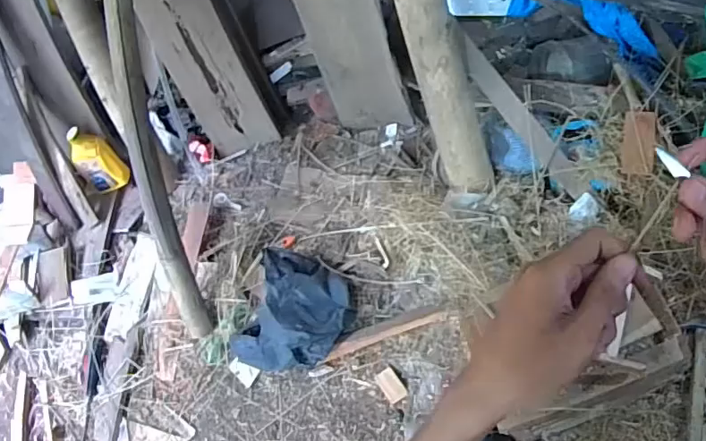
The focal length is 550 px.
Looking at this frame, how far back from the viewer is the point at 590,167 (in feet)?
2.904

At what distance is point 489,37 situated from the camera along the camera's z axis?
115.1 centimetres

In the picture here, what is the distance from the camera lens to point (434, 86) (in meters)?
0.865

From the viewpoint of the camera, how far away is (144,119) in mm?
976

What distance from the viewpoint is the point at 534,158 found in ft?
3.035

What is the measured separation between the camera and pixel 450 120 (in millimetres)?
898

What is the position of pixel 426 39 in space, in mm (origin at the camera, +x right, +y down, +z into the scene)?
(108, -280, 826)

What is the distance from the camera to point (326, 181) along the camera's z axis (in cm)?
116.4

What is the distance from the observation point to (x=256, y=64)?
1191mm

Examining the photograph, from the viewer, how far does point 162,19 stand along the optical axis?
1068 mm
